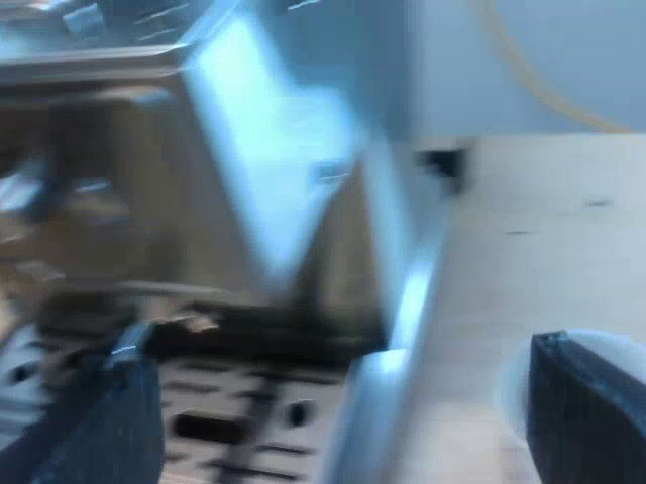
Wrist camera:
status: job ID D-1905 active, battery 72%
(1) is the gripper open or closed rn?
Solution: The gripper is open, with its fingers wide apart.
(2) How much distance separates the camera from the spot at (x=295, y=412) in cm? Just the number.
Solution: 39.0
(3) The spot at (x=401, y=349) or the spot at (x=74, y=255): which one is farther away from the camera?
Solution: spot at (x=401, y=349)
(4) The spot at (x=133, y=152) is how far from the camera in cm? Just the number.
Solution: 18.5
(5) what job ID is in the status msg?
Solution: D-1905
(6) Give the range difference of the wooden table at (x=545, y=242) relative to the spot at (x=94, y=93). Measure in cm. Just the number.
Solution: 34.4
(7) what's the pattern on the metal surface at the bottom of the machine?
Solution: Dark slots and round holes
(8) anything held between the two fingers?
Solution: No, nothing
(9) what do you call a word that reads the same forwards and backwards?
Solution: It's called a palindrome.
